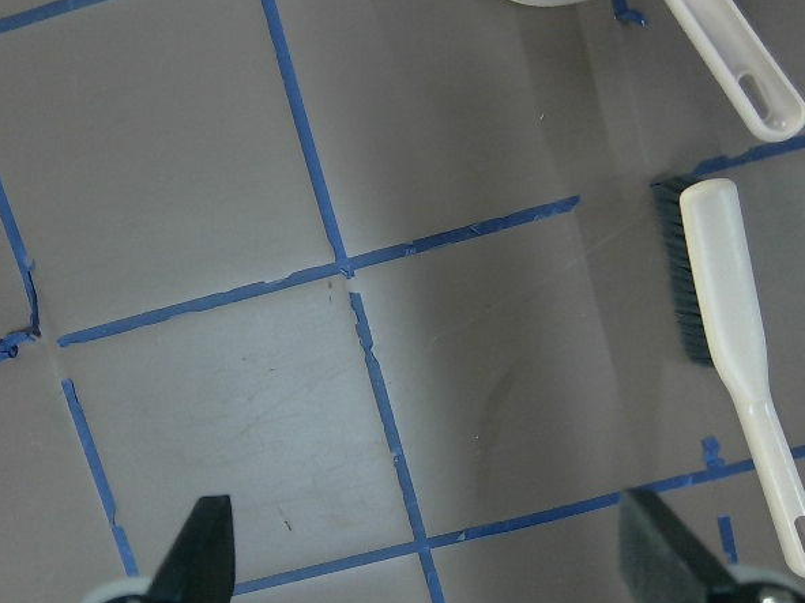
> sideways offset the brush located at <700, 211> vs gripper
Use mm.
right by 203 mm
> if the hand moves 600 mm straight ahead, does it still fall short of the brush located at <700, 211>
Return a boolean.
false
> on the wrist cam picture how far up or down is the brush located at <700, 211> from where the fingers aim
Use mm.
up by 75 mm
